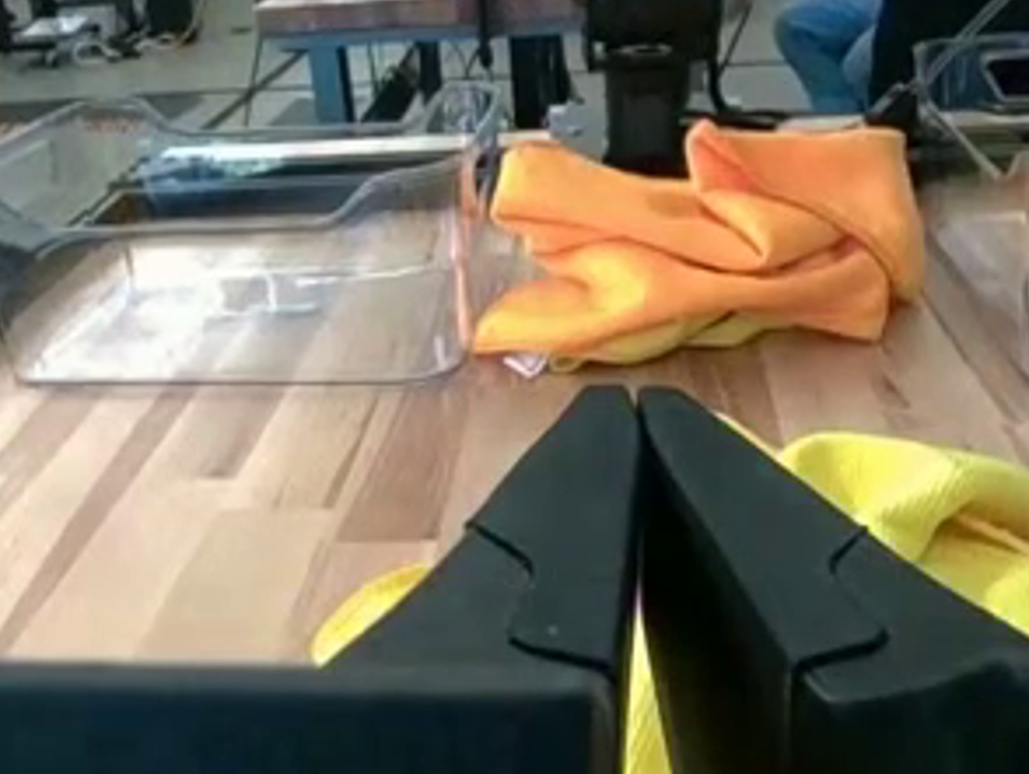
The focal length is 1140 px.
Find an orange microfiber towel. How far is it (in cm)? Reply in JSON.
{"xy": [729, 253], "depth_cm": 52.6}
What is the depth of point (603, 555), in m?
0.07
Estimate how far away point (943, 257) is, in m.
0.63
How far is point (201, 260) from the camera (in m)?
0.55
